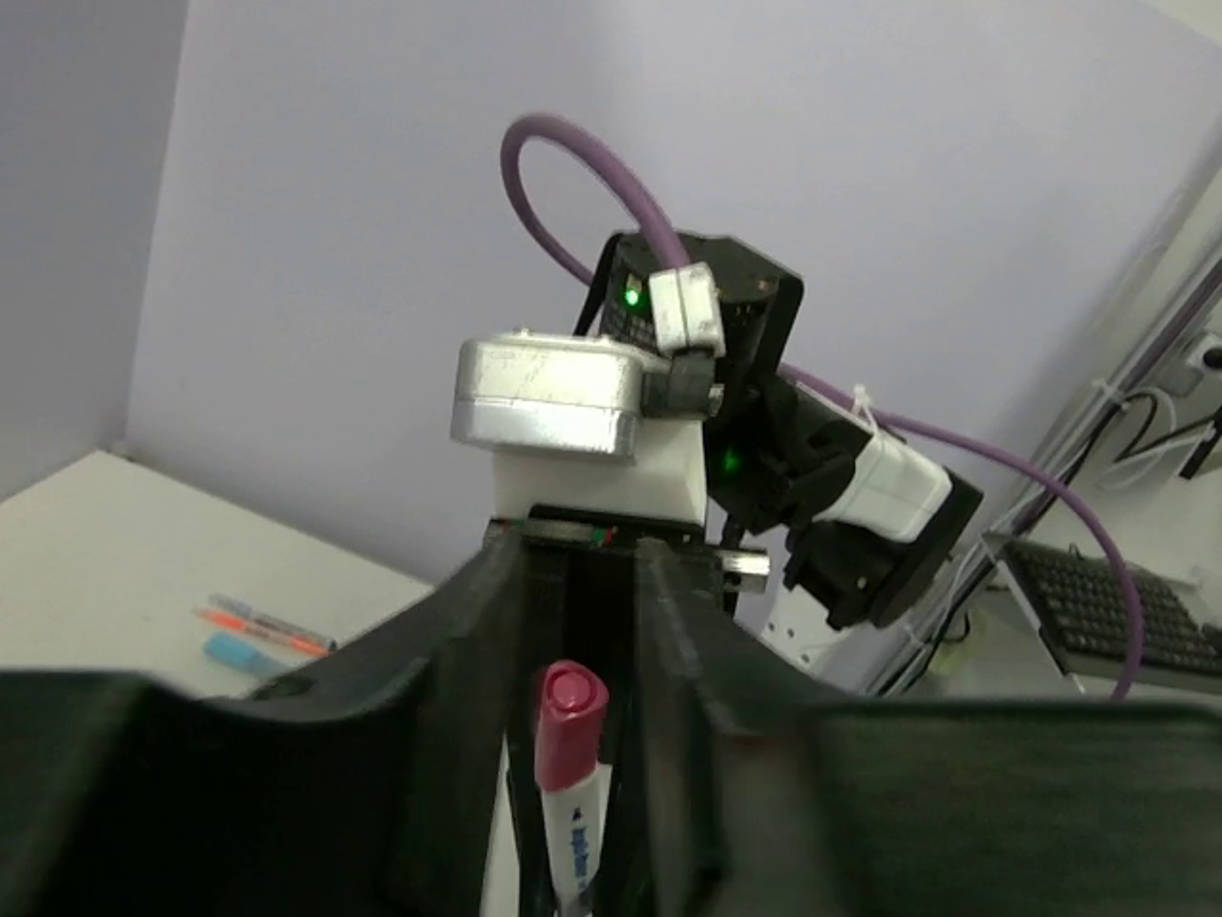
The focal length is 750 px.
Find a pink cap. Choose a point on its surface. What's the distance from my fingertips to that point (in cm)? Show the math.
Where the fingertips would meet: at (578, 552), depth ~ 14.9 cm
Pink cap: at (575, 698), depth ~ 13.6 cm
Forward = object depth - fingertip depth = 13.6 - 14.9 = -1.3 cm
Right of the fingertips ~ 0.0 cm
Down from the fingertips ~ 2.5 cm
Total distance = sqrt(forward**2 + right**2 + down**2) = sqrt((-1.3)**2 + 0.0**2 + 2.5**2) = 2.8 cm
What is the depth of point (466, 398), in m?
0.164
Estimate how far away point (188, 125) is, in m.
0.778
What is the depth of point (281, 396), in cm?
89.4
